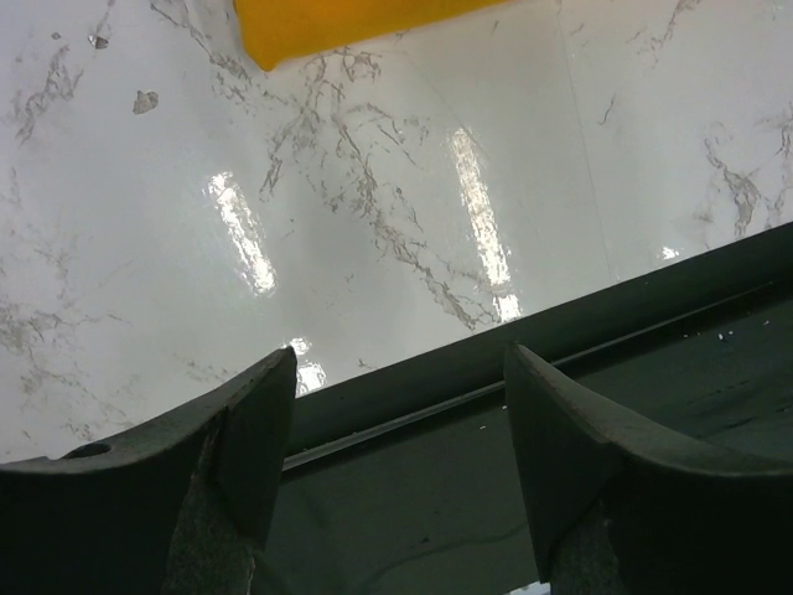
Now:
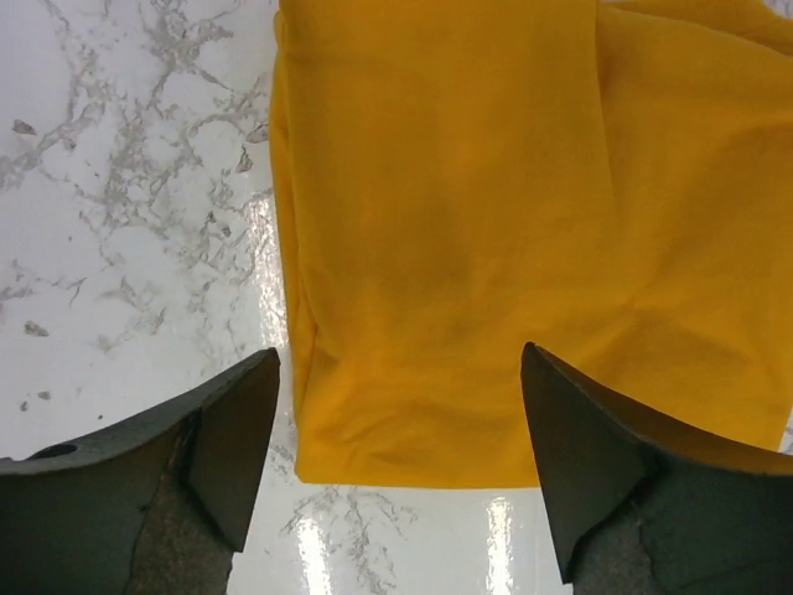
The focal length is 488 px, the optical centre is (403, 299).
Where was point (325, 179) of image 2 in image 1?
out of view
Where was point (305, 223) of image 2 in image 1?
out of view
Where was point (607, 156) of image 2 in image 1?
out of view
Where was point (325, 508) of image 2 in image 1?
[307, 144]
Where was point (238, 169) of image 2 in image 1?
out of view
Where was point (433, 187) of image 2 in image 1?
out of view
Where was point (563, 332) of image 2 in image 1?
out of view
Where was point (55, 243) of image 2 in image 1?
out of view
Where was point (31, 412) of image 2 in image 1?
out of view
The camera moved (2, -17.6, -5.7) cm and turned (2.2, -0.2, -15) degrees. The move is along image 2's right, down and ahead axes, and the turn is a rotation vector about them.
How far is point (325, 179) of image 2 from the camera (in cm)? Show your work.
Same point in image 1: out of view, so can't triangulate
Depth ≈ 18.4 cm
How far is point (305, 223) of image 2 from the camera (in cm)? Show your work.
Same point in image 1: out of view, so can't triangulate
Depth ≈ 19.1 cm
